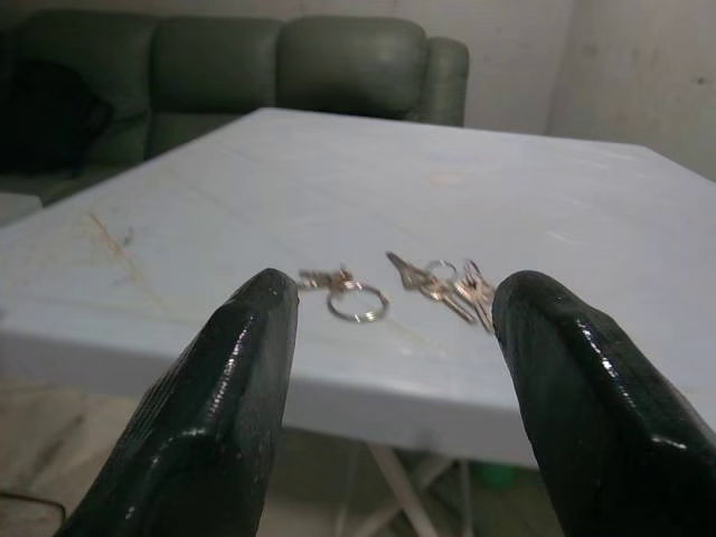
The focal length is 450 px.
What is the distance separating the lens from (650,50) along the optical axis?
957mm

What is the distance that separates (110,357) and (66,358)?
27mm

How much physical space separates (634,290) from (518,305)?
0.297 metres

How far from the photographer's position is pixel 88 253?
34.8 centimetres

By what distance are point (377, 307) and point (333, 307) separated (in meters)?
0.029

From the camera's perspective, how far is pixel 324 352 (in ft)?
0.843

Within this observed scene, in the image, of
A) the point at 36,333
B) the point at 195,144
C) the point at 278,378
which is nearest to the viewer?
the point at 278,378

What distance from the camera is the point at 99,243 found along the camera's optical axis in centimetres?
36.4

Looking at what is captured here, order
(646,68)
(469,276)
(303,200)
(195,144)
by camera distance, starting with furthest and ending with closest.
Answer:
(646,68) > (195,144) > (303,200) > (469,276)

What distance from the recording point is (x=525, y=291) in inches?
3.53

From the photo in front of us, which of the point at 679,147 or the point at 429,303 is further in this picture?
the point at 679,147

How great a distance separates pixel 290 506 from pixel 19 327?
713 mm

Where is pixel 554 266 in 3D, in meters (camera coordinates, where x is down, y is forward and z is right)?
(0.003, 0.357, 0.156)

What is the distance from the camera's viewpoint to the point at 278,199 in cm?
46.9

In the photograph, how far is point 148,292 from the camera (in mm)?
303

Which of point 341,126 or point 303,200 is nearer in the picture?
point 303,200

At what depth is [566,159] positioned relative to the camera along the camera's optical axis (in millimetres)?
772

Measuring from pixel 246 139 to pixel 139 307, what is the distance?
0.552 meters

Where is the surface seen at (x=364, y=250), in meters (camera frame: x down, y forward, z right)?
(-0.010, 0.371, 0.006)

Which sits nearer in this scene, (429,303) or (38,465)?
(429,303)

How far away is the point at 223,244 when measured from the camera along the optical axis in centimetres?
37.1

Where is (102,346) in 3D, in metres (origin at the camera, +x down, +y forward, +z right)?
(0.047, 0.256, -0.145)

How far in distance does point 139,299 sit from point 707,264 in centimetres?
44.5
